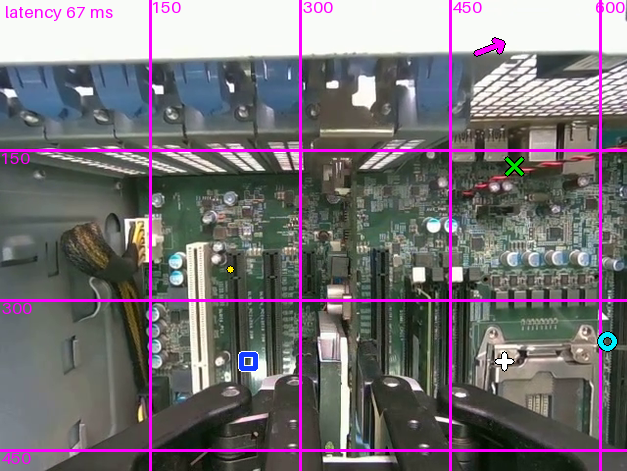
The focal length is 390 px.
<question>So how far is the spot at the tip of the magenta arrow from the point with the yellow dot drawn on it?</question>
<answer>17.4 cm</answer>
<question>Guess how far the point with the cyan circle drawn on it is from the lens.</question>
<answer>22.7 cm</answer>
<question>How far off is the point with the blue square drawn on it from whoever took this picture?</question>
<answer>22.4 cm</answer>
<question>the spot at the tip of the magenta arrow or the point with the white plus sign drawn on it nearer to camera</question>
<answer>The spot at the tip of the magenta arrow</answer>
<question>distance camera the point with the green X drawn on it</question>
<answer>21.3 cm</answer>
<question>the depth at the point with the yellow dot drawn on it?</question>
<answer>21.5 cm</answer>
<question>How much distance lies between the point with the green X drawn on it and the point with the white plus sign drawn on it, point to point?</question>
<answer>11.2 cm</answer>
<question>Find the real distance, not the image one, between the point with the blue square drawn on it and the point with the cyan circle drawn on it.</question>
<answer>21.3 cm</answer>
